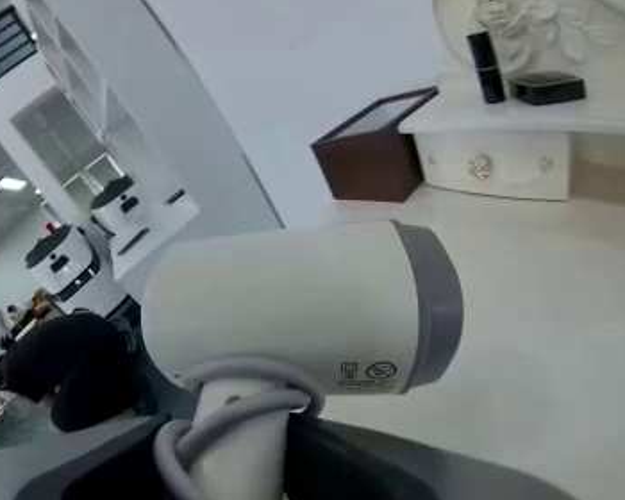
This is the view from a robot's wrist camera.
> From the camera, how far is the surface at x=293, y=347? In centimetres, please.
8.2 cm
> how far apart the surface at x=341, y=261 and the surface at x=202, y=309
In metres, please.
0.048 m
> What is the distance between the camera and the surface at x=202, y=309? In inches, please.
3.2 in
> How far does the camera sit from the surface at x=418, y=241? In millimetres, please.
98 mm
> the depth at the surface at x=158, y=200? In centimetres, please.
129.9 cm
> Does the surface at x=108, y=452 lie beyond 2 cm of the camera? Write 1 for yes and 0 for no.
1
